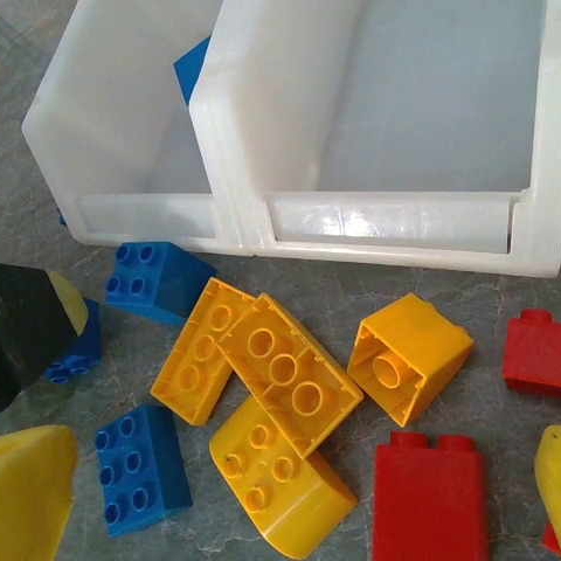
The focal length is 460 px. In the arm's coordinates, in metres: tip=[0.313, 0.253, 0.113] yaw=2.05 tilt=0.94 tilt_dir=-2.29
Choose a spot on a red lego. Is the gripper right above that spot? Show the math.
Red lego: pixel (430, 497)
Where the gripper would land: (397, 455)
Offset right in the picture ≈ 0.009 m
Offset up in the picture ≈ -0.013 m
Picture right, in the arm's axes = (cos(yaw), sin(yaw)) = (cos(2.05), sin(2.05)) = (-0.461, 0.887)
Picture up, in the arm's axes = (-sin(yaw), cos(yaw)) = (-0.887, -0.461)
Move = offset right · picture right + offset up · picture up = 0.009 · (-0.461, 0.887) + (-0.013) · (-0.887, -0.461) = (0.007, 0.014) m
New position = tip + move = (0.313, 0.253) + (0.007, 0.014) = (0.320, 0.267) m
Length of the move = √(0.007² + 0.014²) = 0.016 m
Lined up (within 0.02 m)? 0.016 < 0.02, so yes
